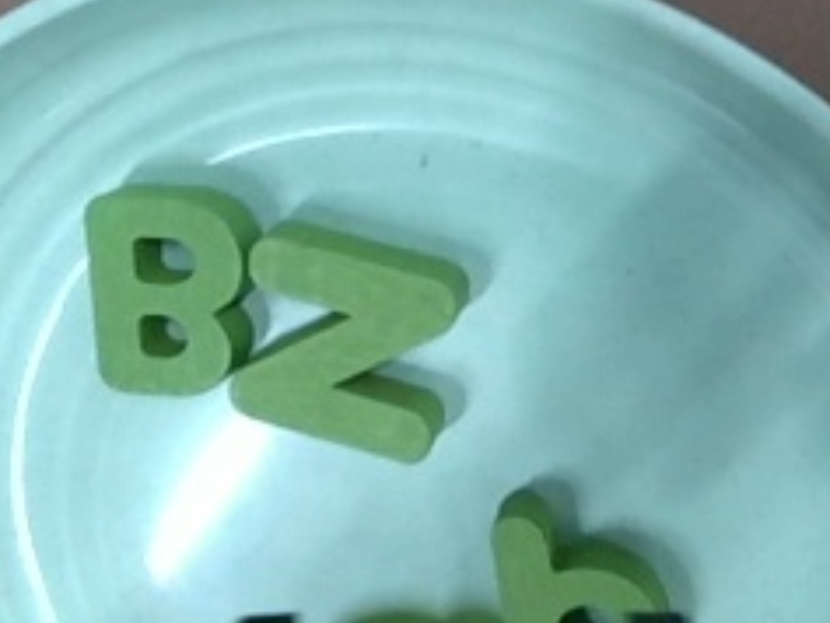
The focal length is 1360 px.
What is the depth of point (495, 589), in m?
0.209
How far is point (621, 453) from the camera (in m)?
0.200
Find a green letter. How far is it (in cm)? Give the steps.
Pixel: (569, 596)
Endpoints: (506, 609), (661, 581)
Apparent span = sqrt((661 - 506)^2 + (609 - 581)^2) = 158 px
Physical span: about 2.4 cm
Distance from the camera = focal length * physical span / apparent span = 1360 * 2.4 / 158 = 20.7 cm
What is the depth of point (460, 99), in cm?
18.8
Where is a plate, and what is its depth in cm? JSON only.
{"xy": [726, 372], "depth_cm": 19.4}
